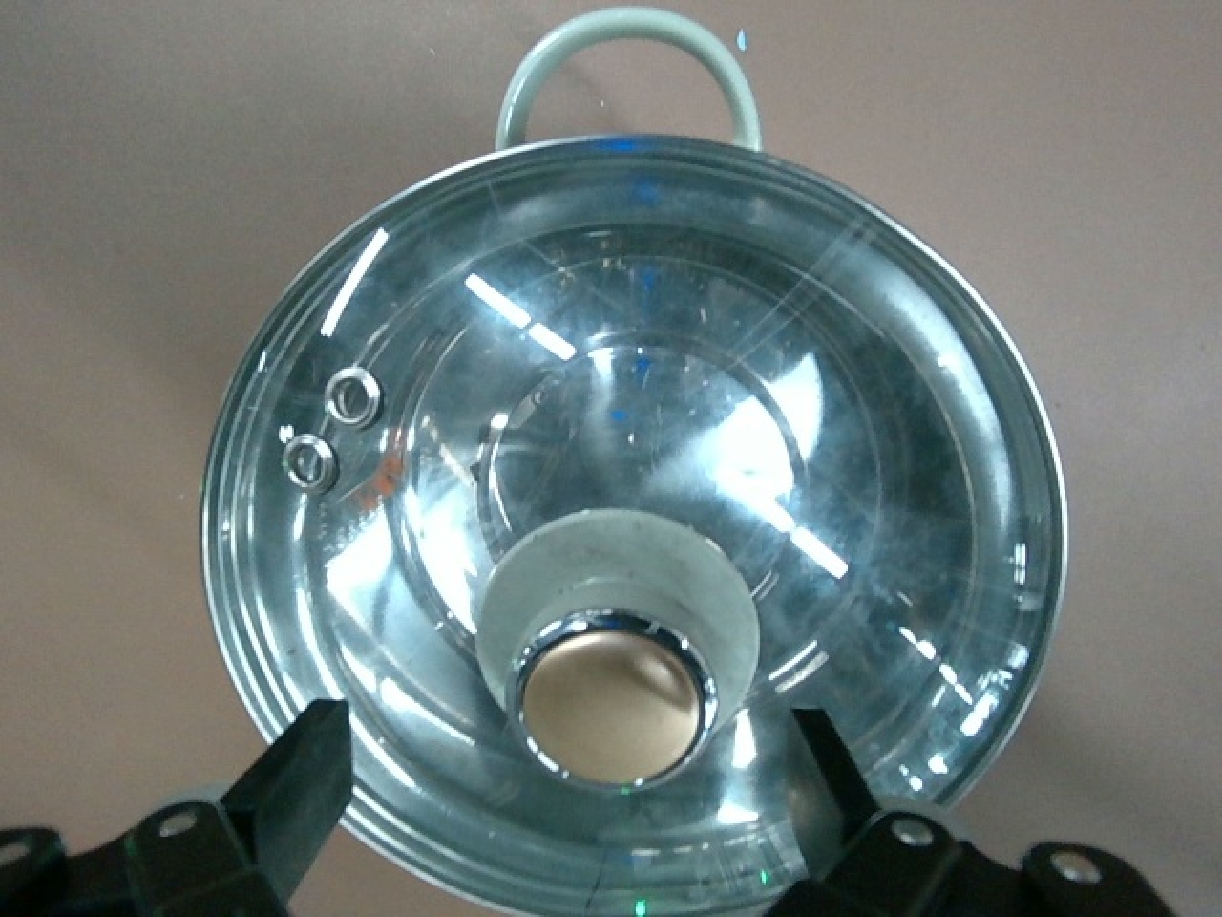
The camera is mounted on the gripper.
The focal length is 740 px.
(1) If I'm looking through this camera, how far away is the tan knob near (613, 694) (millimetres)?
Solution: 151 mm
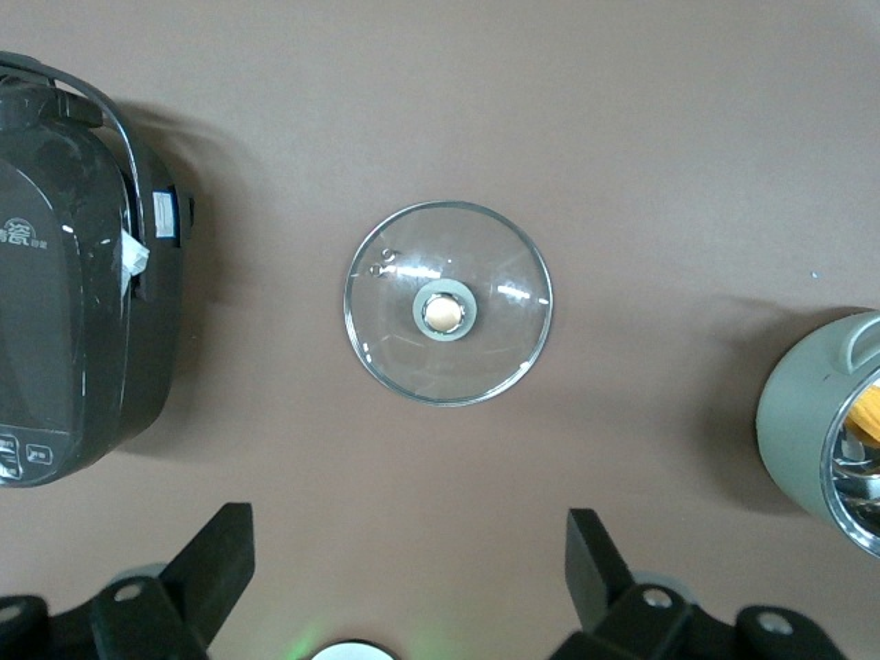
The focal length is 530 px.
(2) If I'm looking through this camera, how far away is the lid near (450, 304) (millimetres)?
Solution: 580 mm
